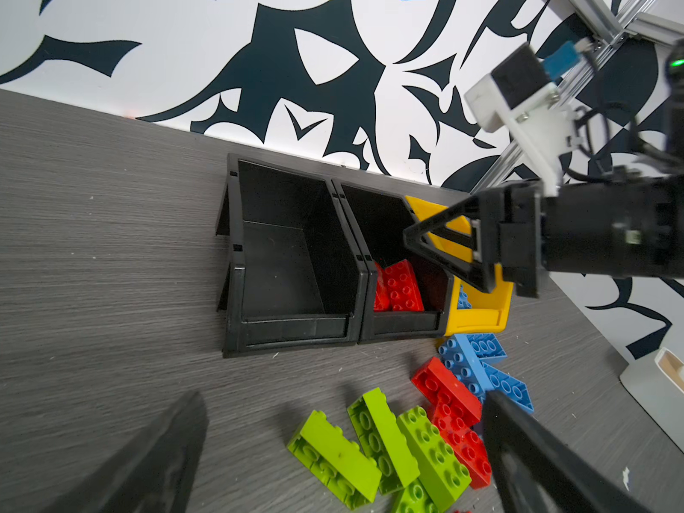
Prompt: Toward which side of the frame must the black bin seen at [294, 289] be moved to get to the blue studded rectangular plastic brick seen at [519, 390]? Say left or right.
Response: right

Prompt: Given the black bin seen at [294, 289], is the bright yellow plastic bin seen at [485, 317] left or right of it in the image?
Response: right

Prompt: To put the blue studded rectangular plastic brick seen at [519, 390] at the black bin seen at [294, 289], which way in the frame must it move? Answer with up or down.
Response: up

